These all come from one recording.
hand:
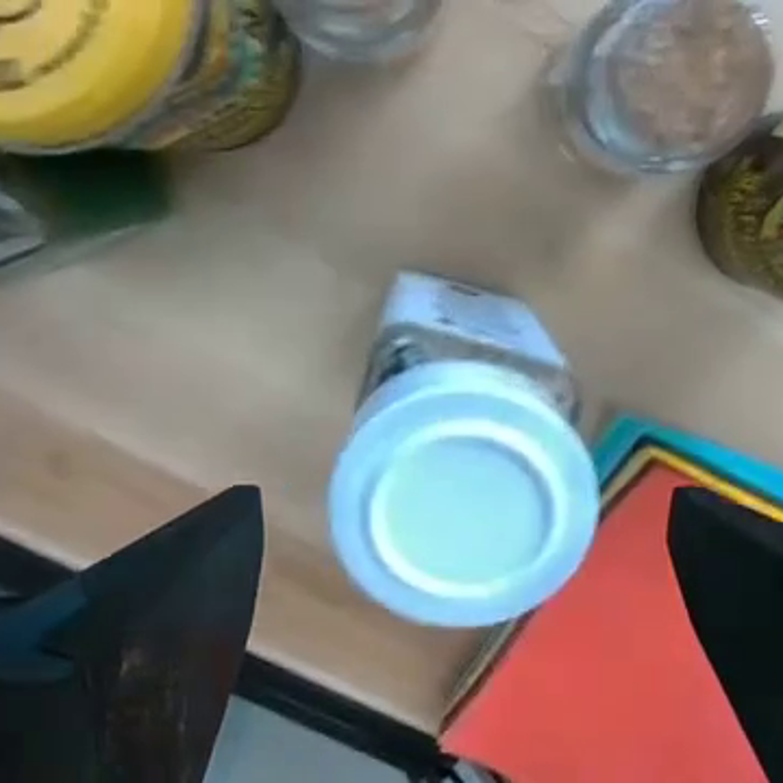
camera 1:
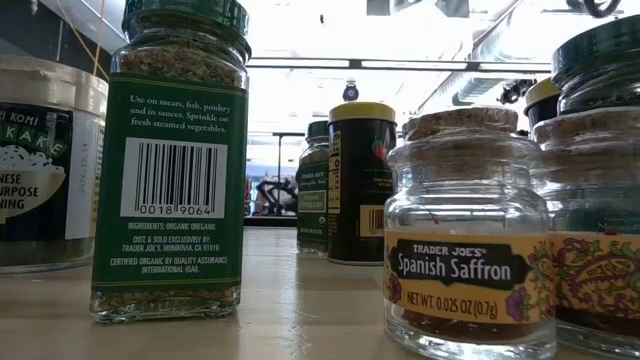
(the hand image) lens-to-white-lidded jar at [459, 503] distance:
12cm
